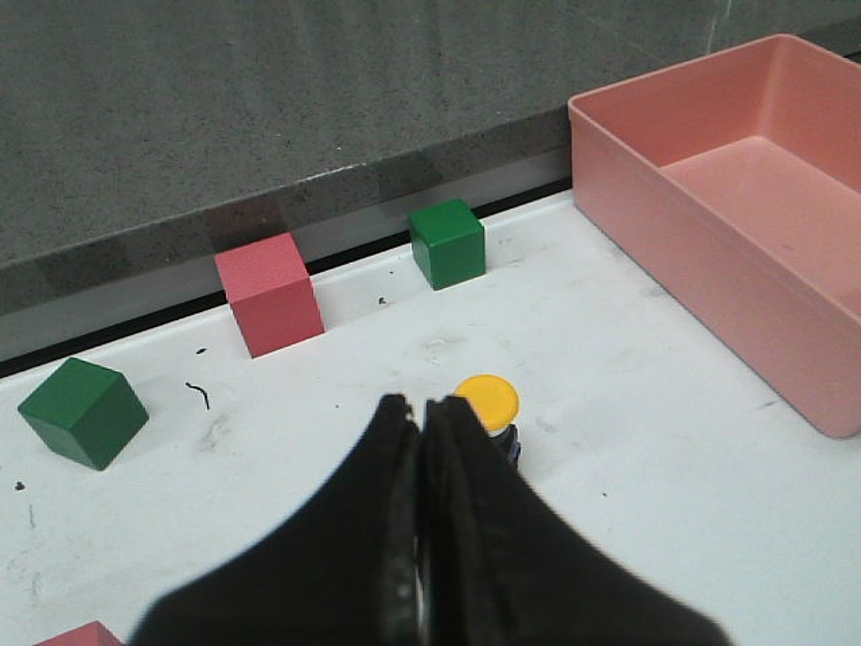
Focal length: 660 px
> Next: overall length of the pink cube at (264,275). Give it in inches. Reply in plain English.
In real life, the pink cube at (264,275) is about 3.2 inches long.
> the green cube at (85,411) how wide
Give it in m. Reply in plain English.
From the image, the width of the green cube at (85,411) is estimated at 0.067 metres.
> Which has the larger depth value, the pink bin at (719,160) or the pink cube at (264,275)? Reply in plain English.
Comparing how far the pink bin at (719,160) and the pink cube at (264,275) are from the camera, the farther is the pink bin.
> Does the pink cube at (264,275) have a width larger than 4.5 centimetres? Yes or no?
yes
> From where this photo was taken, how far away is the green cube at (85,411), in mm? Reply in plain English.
Looking through the camera, the green cube at (85,411) is about 419 millimetres away.
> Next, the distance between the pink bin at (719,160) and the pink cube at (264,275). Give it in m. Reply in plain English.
Between the pink bin at (719,160) and the pink cube at (264,275), the distance is 0.442 metres.
